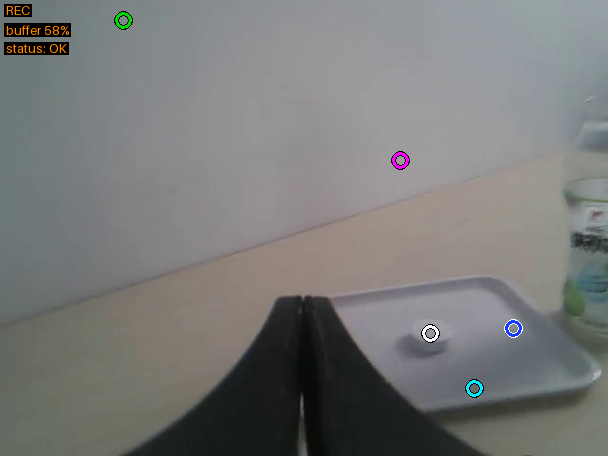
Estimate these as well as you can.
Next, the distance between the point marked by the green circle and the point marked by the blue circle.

52.8 cm.

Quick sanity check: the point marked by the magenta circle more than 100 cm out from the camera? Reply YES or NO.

NO.

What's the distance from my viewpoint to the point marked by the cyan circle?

38.7 cm.

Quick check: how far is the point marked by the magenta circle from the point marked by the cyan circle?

45.0 cm.

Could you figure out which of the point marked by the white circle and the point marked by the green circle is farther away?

The point marked by the green circle.

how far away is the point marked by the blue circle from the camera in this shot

44.9 cm.

